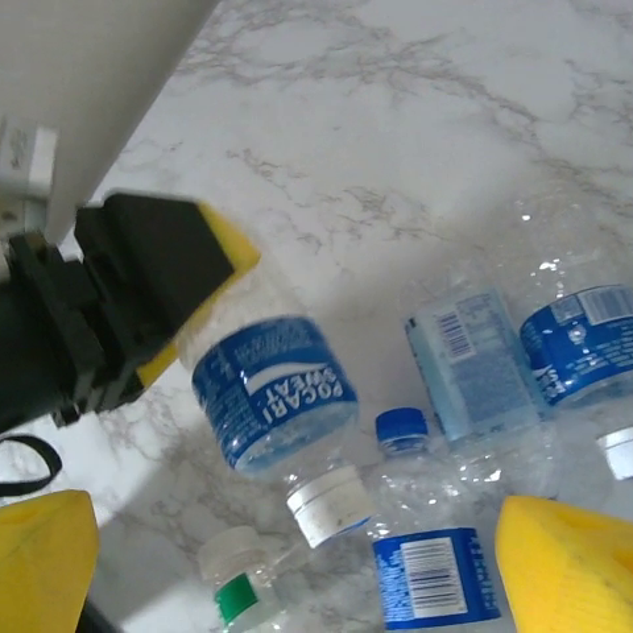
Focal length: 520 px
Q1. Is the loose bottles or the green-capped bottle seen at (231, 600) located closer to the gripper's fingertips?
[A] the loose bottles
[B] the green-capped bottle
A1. A

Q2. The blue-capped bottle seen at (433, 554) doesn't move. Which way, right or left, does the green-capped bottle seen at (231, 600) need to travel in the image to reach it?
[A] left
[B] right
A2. B

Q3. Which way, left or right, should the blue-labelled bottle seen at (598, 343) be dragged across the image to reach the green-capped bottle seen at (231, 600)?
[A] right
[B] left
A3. B

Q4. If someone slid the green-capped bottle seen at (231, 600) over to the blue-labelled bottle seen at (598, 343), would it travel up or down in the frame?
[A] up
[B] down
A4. A

